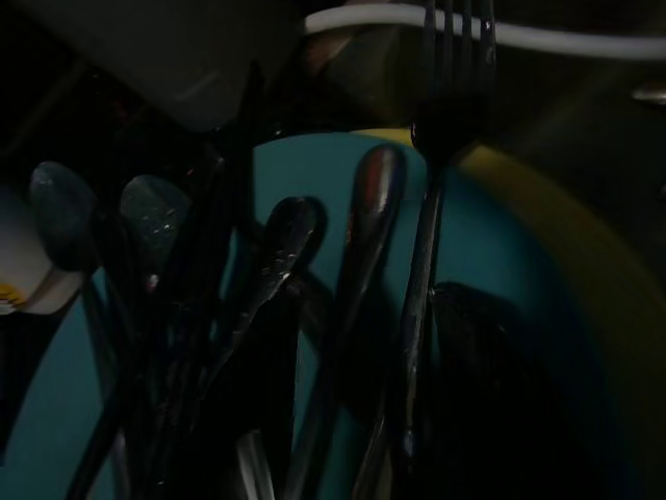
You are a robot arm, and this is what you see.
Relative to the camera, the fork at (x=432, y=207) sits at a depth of 4.1 in.
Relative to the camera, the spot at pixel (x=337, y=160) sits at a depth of 5.2 in.
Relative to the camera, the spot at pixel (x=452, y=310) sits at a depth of 3.6 in.
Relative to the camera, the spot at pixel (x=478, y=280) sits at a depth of 3.8 in.
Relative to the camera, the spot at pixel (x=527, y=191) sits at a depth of 3.8 in.
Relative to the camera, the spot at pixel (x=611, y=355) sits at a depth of 3.0 in.
